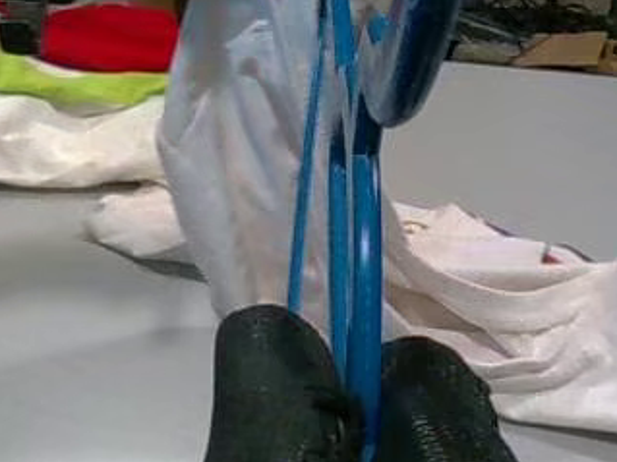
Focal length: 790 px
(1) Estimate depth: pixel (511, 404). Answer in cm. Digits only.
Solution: 31.3
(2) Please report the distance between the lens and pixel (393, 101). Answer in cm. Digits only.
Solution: 7.6
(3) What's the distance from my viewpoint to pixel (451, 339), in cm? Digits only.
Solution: 34.5
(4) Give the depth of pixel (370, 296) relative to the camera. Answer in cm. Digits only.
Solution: 8.6
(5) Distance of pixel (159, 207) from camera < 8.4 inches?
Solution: No.
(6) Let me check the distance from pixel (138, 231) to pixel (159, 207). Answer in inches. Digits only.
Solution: 1.2
